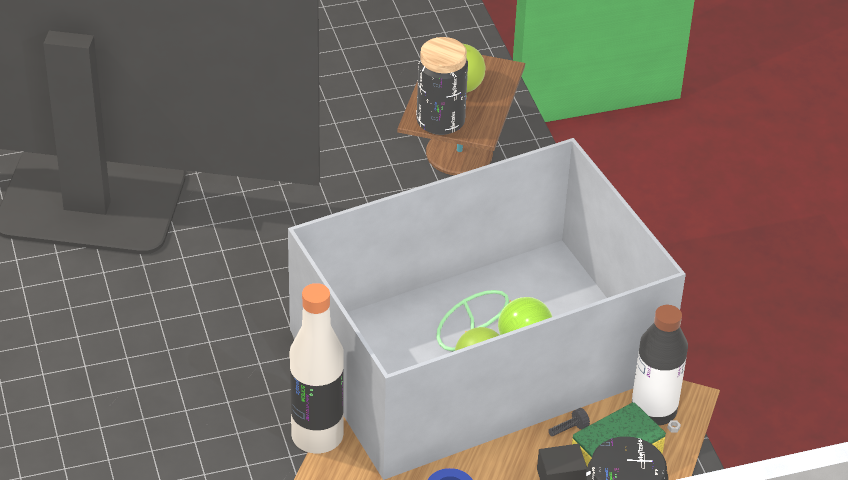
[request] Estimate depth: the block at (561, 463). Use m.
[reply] The z-distance from the camera to the block at (561, 463) is 2.4 m.
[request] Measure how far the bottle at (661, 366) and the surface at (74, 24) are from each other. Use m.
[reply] The direct distance between the bottle at (661, 366) and the surface at (74, 24) works out to 0.8 m.
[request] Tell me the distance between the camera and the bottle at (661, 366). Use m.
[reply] The depth of the bottle at (661, 366) is 2.4 m.
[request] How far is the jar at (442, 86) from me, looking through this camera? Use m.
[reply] The jar at (442, 86) is at a depth of 2.6 m.
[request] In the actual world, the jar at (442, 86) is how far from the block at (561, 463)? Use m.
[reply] Straight-line distance, the jar at (442, 86) to the block at (561, 463): 0.5 m.
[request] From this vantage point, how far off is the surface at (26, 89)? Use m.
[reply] In camera coordinates, the surface at (26, 89) has a depth of 2.6 m.
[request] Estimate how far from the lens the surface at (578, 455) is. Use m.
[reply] Measured from the camera, the surface at (578, 455) is 2.4 m away.
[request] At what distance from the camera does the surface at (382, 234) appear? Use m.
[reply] The camera is separated from the surface at (382, 234) by 2.5 m.
